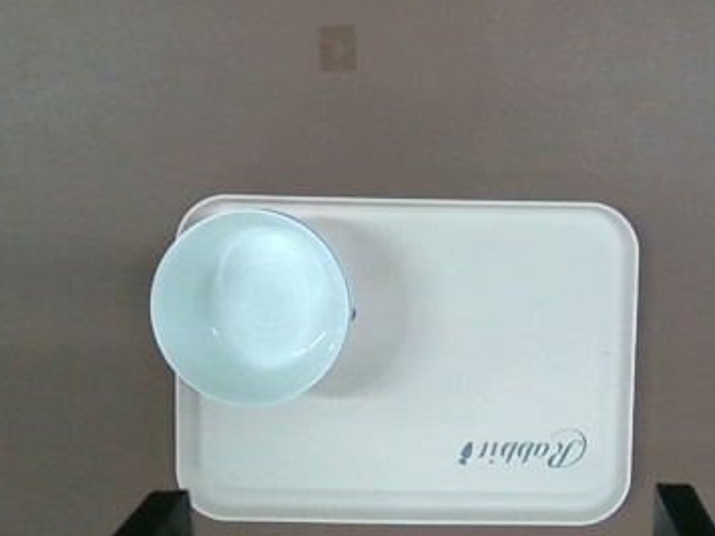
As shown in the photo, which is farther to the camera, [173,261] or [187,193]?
[187,193]

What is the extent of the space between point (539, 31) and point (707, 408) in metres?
0.281

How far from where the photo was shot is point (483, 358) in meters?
0.525

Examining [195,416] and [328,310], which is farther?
[195,416]

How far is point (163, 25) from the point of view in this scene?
1.722 feet

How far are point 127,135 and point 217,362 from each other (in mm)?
163

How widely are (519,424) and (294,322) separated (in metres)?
0.166

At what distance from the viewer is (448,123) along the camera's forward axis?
1.669 feet

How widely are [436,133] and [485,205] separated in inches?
2.27

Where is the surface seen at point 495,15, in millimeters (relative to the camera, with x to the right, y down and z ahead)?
(90, -167, 495)

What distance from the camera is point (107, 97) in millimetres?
537

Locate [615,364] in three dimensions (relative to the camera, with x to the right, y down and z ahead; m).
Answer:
(0.175, 0.066, 0.514)

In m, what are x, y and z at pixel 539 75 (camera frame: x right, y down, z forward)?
(0.120, -0.127, 0.496)

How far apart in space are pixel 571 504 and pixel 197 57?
0.393 metres

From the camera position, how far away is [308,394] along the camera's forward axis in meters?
0.545

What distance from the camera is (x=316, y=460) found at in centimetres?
55.0

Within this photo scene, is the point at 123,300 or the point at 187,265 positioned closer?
the point at 187,265

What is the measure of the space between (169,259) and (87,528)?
218mm

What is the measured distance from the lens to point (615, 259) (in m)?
0.504

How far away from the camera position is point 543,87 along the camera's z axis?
49.7 centimetres

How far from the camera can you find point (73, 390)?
1.860 feet
